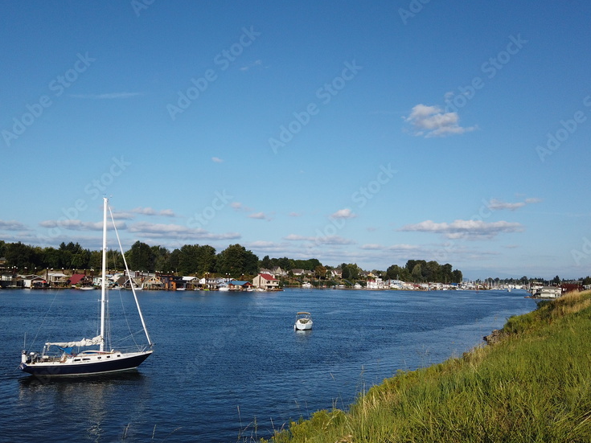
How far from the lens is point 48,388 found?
30.3 metres

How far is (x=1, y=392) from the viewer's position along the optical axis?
28.5 metres

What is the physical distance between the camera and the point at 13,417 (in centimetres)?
2413

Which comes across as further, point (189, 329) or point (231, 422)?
point (189, 329)

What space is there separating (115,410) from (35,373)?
9.79 meters

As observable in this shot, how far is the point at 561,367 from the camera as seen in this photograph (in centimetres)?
1117

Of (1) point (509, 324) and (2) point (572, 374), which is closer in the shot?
(2) point (572, 374)

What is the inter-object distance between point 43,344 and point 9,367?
10.9m

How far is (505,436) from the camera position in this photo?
24.0 feet

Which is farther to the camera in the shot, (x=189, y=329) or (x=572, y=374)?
(x=189, y=329)

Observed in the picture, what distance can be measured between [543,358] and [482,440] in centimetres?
629

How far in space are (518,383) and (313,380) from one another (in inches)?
1003

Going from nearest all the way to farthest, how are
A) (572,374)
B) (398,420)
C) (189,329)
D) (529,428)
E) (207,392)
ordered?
1. (529,428)
2. (398,420)
3. (572,374)
4. (207,392)
5. (189,329)

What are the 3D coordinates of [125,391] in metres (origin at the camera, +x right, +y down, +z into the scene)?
(-10.99, 10.99, 30.34)

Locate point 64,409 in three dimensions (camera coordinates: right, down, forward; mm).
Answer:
(-12959, 10573, 26048)

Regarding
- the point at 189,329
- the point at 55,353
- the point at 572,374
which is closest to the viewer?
the point at 572,374

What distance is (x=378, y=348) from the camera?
4968 cm

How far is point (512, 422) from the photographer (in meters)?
7.75

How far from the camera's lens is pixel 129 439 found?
21.5m

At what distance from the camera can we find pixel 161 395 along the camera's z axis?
29.4m

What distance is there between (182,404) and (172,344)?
2246cm

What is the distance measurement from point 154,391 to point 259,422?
31.9ft

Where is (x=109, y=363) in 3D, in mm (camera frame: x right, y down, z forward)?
(-13347, 10175, 33632)
